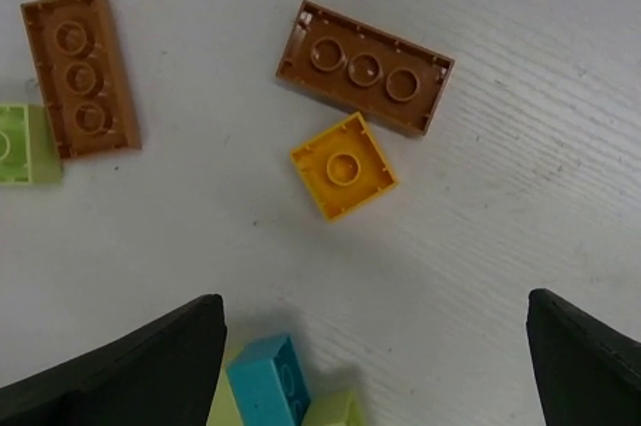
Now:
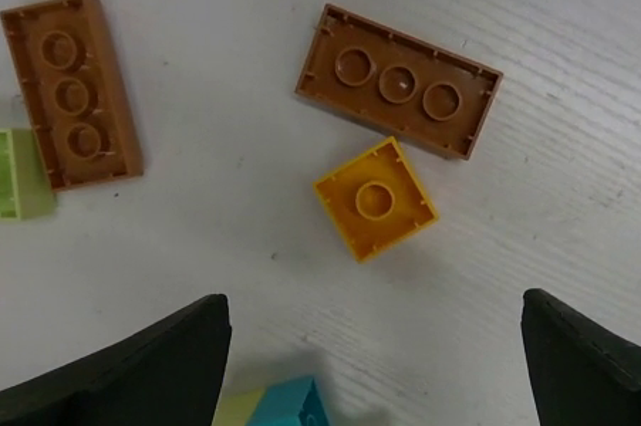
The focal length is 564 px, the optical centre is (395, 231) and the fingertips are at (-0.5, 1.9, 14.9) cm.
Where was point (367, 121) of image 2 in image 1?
[337, 101]
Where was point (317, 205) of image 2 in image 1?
[293, 171]
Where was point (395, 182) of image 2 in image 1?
[361, 153]
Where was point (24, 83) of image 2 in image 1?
[39, 66]
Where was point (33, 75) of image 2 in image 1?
[47, 60]
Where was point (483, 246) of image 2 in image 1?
[440, 213]
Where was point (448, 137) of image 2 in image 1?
[408, 115]
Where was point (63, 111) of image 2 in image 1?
[72, 91]
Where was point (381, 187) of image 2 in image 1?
[349, 156]
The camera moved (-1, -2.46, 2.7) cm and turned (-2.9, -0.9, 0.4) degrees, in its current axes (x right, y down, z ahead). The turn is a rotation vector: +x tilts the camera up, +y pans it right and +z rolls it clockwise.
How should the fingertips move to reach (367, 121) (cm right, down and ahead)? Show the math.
Same point in image 1: (337, 101)
Lens distortion: small
Without the rotation = (337, 101) rotated by (2.9, 0.9, -0.4) degrees = (344, 71)
Disparity in y = 71 - 121 = -50 px
Pixels from centre = 71 - 231 = -160 px
Depth = (focal length * move down - pixels from centre * move ahead) / disparity = (564 * (-2.46) - (-160) * 2.7) / (-50) = (-1387.44 - (-432)) / (-50) = -955.44 / (-50) = 19.1 cm
Right of the camera = (x - centre x) * depth / focal length = (367 - 395) * 19.1 / 564 = -0.9 cm
Down from the camera = (y - centre y) * depth / focal length = (121 - 231) * 19.1 / 564 = -3.7 cm
From the fingertips = (right, down, depth) - fingertips = (-0.9, -3.7, 19.1) - (-0.5, 1.9, 14.9) = (-0.4, -5.6, 4.2) cm
Would closing now pinch that exact spot? no
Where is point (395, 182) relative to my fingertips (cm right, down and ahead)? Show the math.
Same point in image 1: (361, 153)
Lens distortion: small
Without the rotation = (361, 153) rotated by (2.9, 0.9, -0.4) degrees = (369, 124)
Disparity in y = 124 - 182 = -58 px
Pixels from centre = 124 - 231 = -107 px
Depth = (focal length * move down - pixels from centre * move ahead) / disparity = (564 * (-2.46) - (-107) * 2.7) / (-58) = (-1387.44 - (-288.9)) / (-58) = -1098.54 / (-58) = 18.9 cm
Right of the camera = (x - centre x) * depth / focal length = (395 - 395) * 18.9 / 564 = 0.0 cm
Down from the camera = (y - centre y) * depth / focal length = (182 - 231) * 18.9 / 564 = -1.6 cm
From the fingertips = (right, down, depth) - fingertips = (0.0, -1.6, 18.9) - (-0.5, 1.9, 14.9) = (0.5, -3.5, 4.0) cm
Would closing now pinch that exact spot? no
